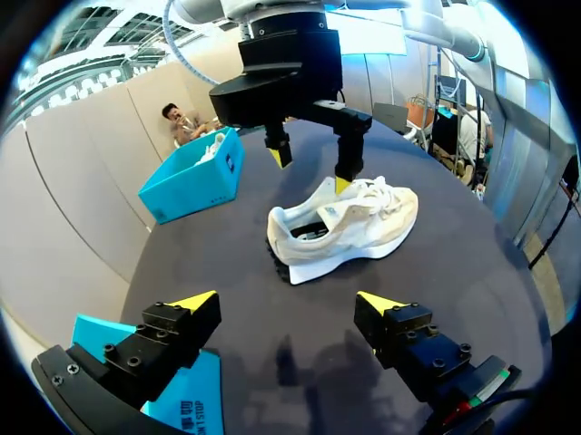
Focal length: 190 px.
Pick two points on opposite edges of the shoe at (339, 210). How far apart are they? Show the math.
Real size ≈ 13.4 cm
Edges: (329, 177), (354, 258)
Apparent size = sqrt((354 - 329)^2 + (258 - 177)^2) = 85 px
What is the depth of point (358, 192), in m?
0.29
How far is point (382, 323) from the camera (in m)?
0.07
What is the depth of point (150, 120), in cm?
170.8
